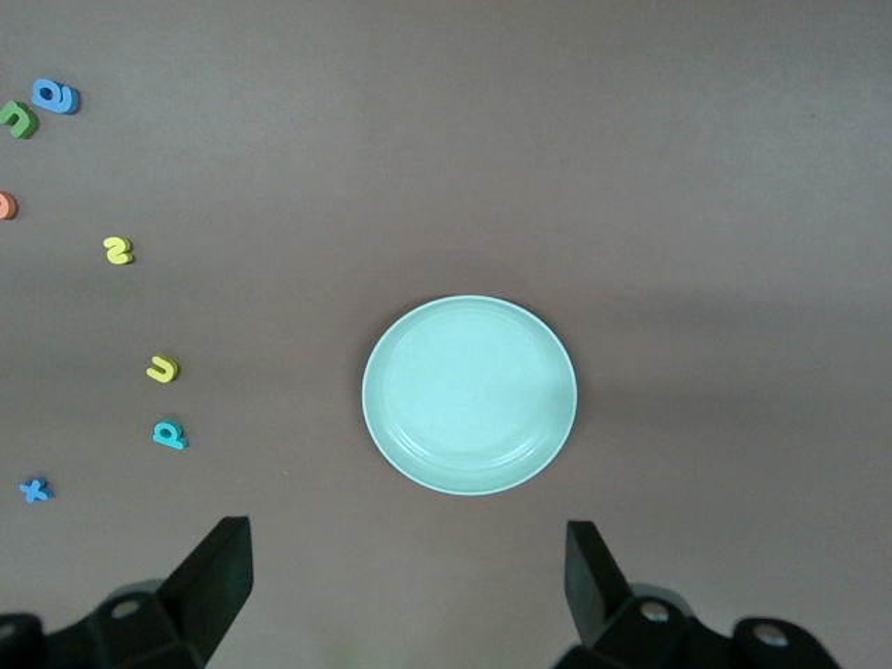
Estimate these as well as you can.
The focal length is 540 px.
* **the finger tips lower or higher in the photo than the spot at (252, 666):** higher
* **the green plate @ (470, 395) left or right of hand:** right
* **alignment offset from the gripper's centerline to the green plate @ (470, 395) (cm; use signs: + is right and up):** (3, -4)
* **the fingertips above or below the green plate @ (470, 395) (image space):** below
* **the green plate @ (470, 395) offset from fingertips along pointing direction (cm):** 35
